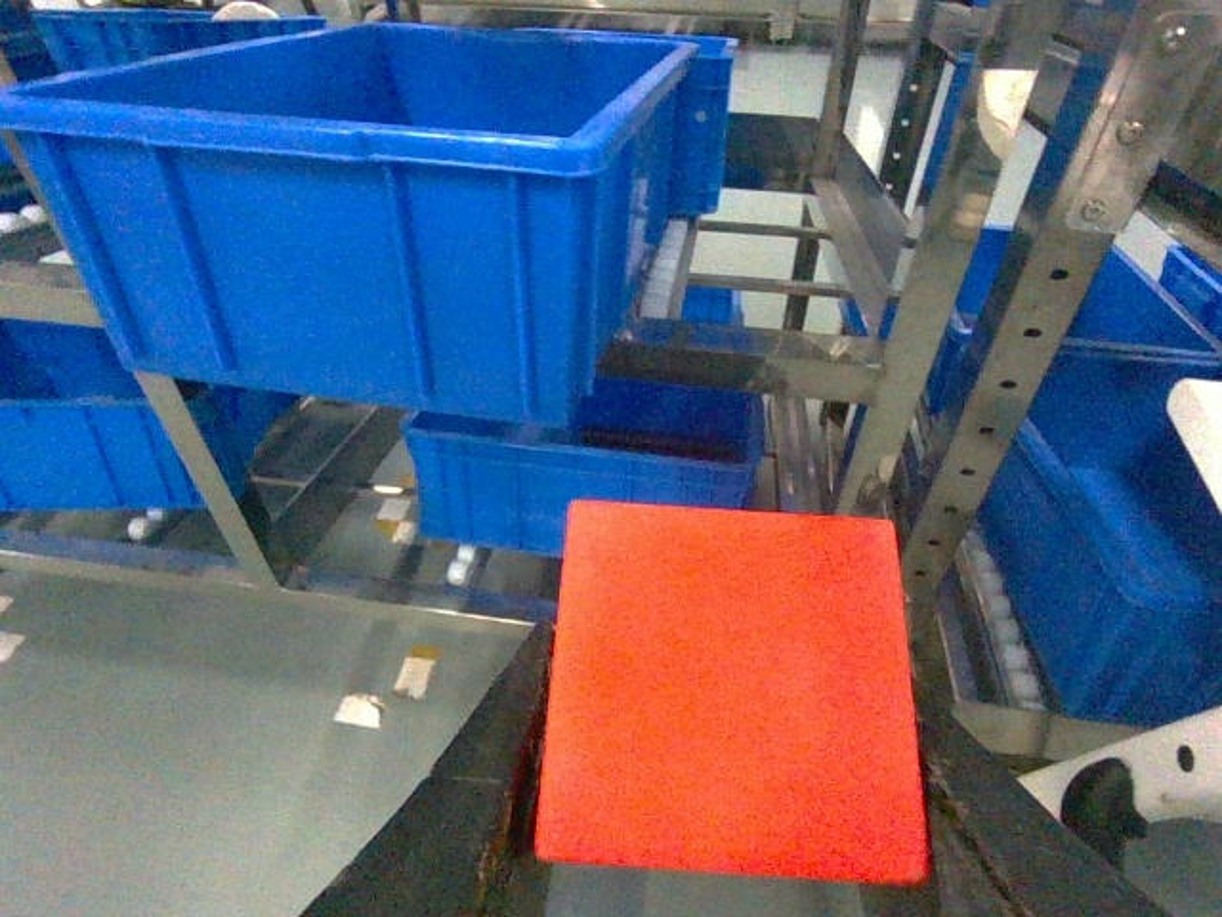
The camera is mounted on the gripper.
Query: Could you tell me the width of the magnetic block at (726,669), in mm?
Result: 36
